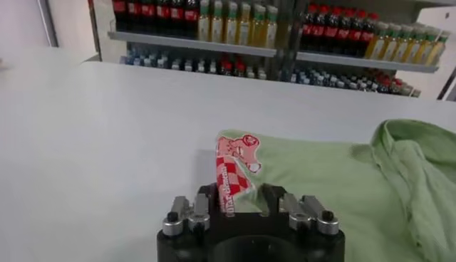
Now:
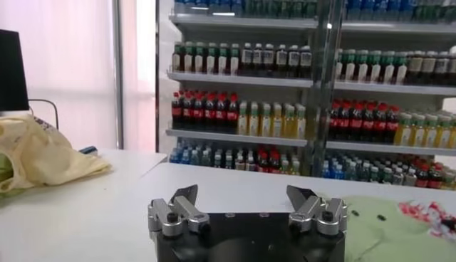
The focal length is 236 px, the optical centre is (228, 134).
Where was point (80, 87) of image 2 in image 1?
out of view
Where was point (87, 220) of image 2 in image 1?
out of view
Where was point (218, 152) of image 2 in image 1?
[176, 61]
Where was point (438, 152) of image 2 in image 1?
[403, 67]
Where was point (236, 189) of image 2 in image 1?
[189, 93]
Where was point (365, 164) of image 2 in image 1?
[332, 79]
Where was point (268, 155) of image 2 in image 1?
[233, 66]
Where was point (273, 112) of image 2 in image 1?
[241, 14]
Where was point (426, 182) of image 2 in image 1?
hidden
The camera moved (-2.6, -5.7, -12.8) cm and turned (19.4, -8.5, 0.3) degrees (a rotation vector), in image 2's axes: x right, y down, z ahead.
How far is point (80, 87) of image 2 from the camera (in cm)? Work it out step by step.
Match in image 1: out of view, so can't triangulate
Estimated depth ≈ 219.1 cm
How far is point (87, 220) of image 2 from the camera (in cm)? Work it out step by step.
Match in image 1: out of view, so can't triangulate
Estimated depth ≈ 41.2 cm
